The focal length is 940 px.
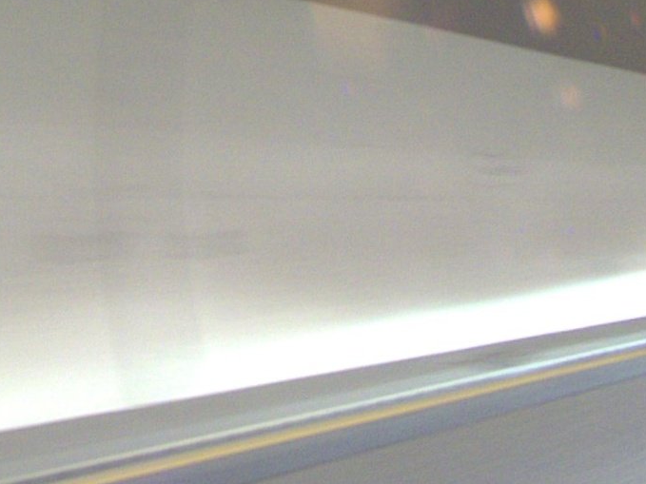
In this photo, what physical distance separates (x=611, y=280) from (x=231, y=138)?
618 centimetres

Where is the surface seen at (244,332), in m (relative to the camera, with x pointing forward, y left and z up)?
(7.19, 0.61, -0.66)

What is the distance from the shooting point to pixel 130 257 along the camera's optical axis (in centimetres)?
651

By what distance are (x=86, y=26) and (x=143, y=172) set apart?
1.10m

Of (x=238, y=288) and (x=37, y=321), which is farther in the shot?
(x=238, y=288)

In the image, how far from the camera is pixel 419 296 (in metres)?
8.96

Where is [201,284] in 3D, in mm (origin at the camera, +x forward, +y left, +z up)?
(6963, 912, -305)

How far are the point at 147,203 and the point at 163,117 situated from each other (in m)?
0.62

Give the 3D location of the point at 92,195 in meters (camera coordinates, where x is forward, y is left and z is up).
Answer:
(6.30, 1.58, 0.31)

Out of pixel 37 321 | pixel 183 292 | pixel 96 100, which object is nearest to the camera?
pixel 37 321

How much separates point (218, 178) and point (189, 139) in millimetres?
395

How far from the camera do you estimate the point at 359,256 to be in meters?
8.45

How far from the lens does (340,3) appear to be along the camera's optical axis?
26.3 ft

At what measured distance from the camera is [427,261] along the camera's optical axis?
9.20 metres

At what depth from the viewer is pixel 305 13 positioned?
304 inches

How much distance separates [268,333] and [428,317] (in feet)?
6.99

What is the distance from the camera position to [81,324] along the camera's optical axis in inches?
241

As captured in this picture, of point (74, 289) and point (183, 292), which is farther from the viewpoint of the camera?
point (183, 292)

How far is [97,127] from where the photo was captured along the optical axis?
20.8ft

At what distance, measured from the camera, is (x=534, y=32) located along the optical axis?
1035 centimetres

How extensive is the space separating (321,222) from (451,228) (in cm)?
199

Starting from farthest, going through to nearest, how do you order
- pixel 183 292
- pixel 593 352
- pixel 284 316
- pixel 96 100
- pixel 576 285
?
pixel 576 285 → pixel 593 352 → pixel 284 316 → pixel 183 292 → pixel 96 100

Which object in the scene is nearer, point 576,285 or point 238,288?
point 238,288
